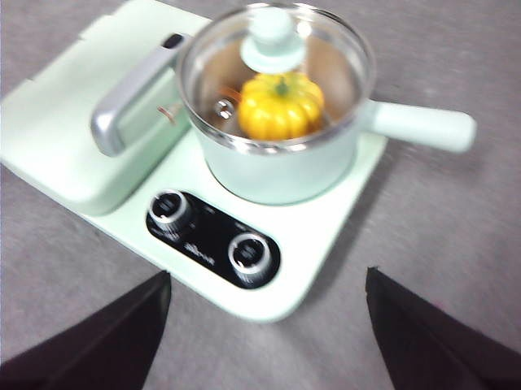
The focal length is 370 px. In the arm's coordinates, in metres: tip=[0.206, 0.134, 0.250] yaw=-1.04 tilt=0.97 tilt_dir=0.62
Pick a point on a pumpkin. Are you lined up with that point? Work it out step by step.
Pumpkin: pixel (281, 106)
Where the gripper would land, going straight down: (298, 378)
Gap right in the image ≈ -0.002 m
Gap up in the image ≈ 0.203 m
Image right, in the arm's axes = (cos(yaw), sin(yaw)) = (cos(-1.04), sin(-1.04)) = (0.506, -0.862)
Image up, in the arm's axes = (-sin(yaw), cos(yaw)) = (0.862, 0.506)
Move = gap right · image right + gap up · image up = -0.002 · (0.506, -0.862) + 0.203 · (0.862, 0.506) = (0.174, 0.104) m
Goal = tip + move = (0.206, 0.134) + (0.174, 0.104) = (0.380, 0.238) m
Length of the move = √(0.174² + 0.104²) = 0.203 m
Lined up (within 0.02 m)? 0.203 ≥ 0.02, so no
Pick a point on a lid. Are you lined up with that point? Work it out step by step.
Lid: pixel (241, 85)
Where the gripper would land, going straight down: (298, 378)
Gap right in the image ≈ -0.040 m
Gap up in the image ≈ 0.242 m
Image right, in the arm's axes = (cos(yaw), sin(yaw)) = (cos(-1.04), sin(-1.04)) = (0.506, -0.862)
Image up, in the arm's axes = (-sin(yaw), cos(yaw)) = (0.862, 0.506)
Move = gap right · image right + gap up · image up = -0.040 · (0.506, -0.862) + 0.242 · (0.862, 0.506) = (0.188, 0.157) m
Goal = tip + move = (0.206, 0.134) + (0.188, 0.157) = (0.394, 0.291) m
Length of the move = √(0.188² + 0.157²) = 0.245 m
Lined up (within 0.02 m)? 0.245 ≥ 0.02, so no
